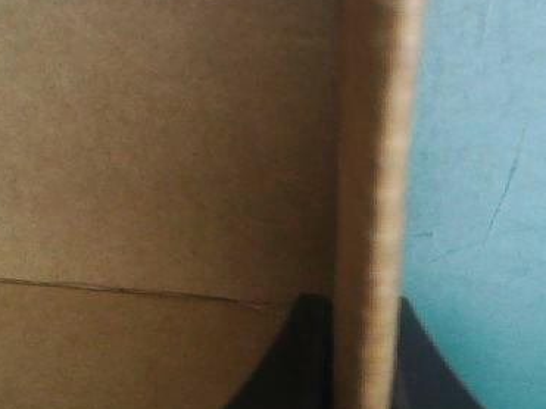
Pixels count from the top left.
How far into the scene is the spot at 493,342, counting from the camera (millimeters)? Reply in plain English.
The estimated depth of the spot at 493,342 from the camera is 249mm.
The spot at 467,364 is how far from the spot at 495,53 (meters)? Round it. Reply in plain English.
From the spot at 495,53 to the spot at 467,364 it is 0.11m.
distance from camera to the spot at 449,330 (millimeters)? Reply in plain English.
In camera coordinates, the spot at 449,330 has a depth of 249mm.
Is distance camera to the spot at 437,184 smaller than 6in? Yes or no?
no
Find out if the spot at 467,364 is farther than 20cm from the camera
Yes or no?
yes
